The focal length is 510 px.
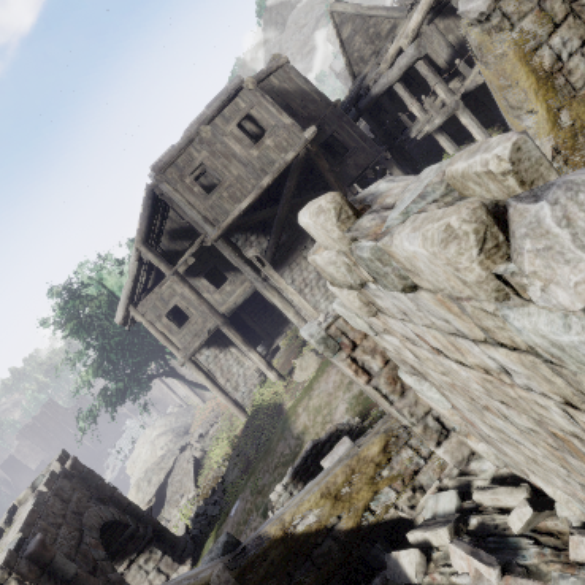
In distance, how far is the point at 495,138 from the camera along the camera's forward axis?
2352mm

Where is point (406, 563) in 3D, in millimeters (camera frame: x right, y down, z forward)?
(1296, 3091, 5791)

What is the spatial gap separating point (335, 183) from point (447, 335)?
16990 mm

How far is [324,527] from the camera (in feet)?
21.8

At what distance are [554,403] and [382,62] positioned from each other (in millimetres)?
19682

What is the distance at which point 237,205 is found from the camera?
17627mm

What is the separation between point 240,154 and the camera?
17.5 metres

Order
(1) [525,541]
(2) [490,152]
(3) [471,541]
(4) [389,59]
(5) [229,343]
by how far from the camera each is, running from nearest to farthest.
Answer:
(2) [490,152], (1) [525,541], (3) [471,541], (4) [389,59], (5) [229,343]

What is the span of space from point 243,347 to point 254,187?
653 centimetres

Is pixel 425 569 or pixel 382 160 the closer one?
pixel 425 569

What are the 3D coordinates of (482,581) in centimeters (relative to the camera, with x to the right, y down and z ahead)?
(183, 278, 491)

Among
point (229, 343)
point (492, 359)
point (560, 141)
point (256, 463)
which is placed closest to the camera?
point (492, 359)

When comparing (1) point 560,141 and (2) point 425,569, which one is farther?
(1) point 560,141

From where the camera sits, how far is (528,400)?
3.03 meters

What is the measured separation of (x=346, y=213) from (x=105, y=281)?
102 feet

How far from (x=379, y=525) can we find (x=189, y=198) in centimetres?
1317

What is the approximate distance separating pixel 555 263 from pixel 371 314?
2.58 metres

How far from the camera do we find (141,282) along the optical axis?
77.5 feet

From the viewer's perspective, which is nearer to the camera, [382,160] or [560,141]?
[560,141]

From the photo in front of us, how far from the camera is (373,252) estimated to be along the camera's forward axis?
2.76 m

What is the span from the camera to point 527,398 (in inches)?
119

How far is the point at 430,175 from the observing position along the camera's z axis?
114 inches

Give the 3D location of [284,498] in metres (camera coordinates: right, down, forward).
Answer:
(-0.21, 5.12, 12.58)
